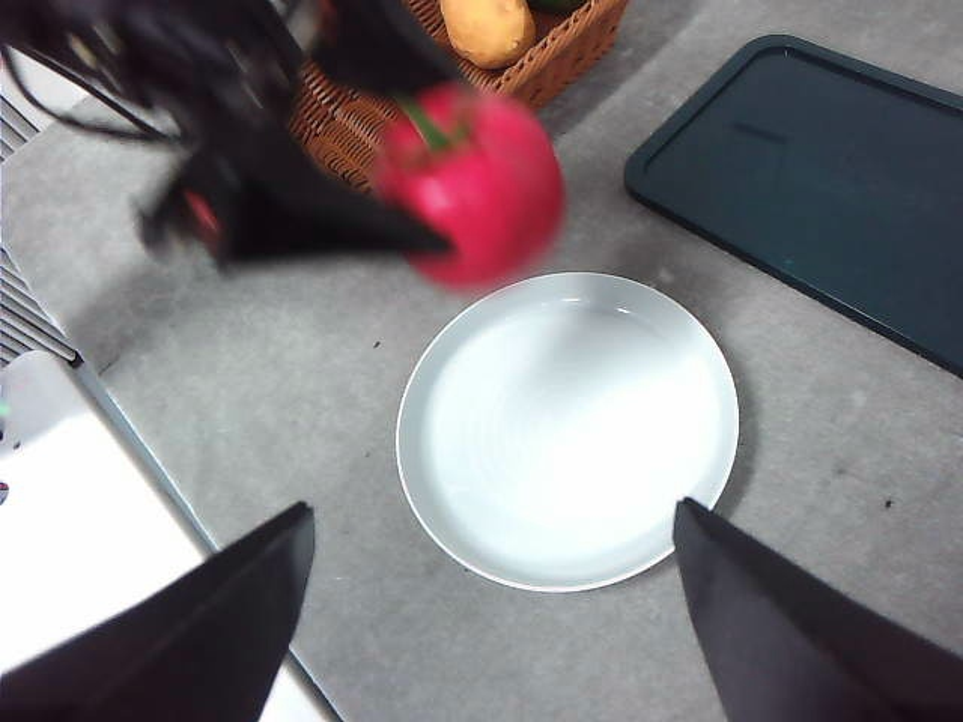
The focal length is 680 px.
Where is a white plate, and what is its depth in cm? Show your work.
Location: (569, 406)
Edge pixels: (397, 431), (736, 431)
Apparent span = 736 − 397 = 339 px
Actual span ≈ 18.3 cm
Distance = focal length × actual span ÷ apparent span = 680 × 18.3 ÷ 339 = 36.7 cm
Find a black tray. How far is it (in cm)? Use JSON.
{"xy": [814, 161], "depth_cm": 41.5}
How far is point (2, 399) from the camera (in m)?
0.51
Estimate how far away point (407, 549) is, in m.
0.37
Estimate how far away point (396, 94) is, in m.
0.27
